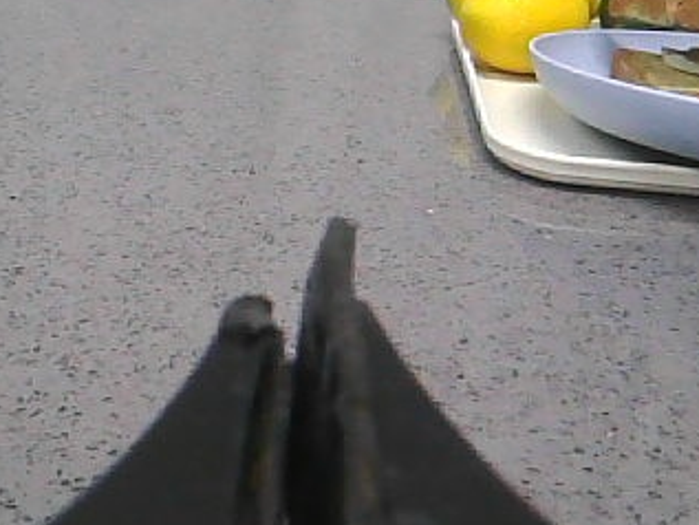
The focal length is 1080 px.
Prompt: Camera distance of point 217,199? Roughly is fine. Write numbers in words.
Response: Forty-one centimetres

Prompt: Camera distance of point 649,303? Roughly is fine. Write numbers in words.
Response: Thirty-seven centimetres

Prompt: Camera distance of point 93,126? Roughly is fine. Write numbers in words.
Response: Forty-seven centimetres

